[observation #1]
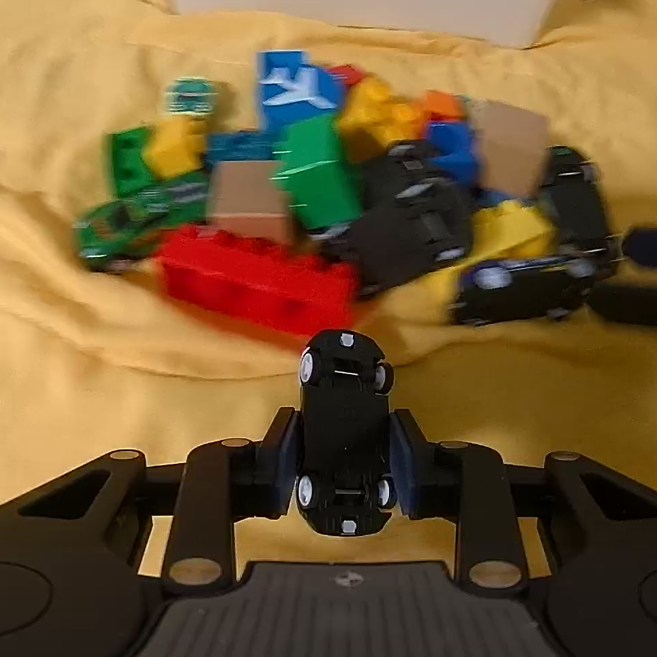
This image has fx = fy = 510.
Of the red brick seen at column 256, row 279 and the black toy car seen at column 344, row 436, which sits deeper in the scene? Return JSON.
{"result": "red brick"}
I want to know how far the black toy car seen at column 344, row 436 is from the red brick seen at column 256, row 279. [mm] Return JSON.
{"result_mm": 65}
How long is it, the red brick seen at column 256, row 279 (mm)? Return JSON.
{"result_mm": 73}
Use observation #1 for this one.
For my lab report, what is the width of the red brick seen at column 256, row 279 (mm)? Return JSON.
{"result_mm": 30}
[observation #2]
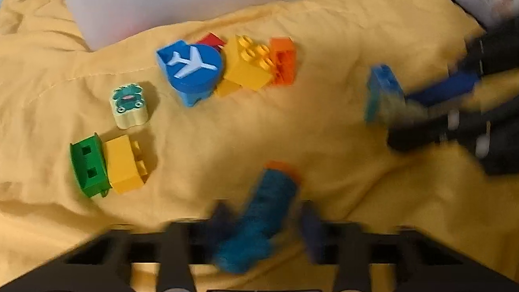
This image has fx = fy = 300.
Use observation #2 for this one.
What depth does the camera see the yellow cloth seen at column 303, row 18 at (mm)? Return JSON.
{"result_mm": 250}
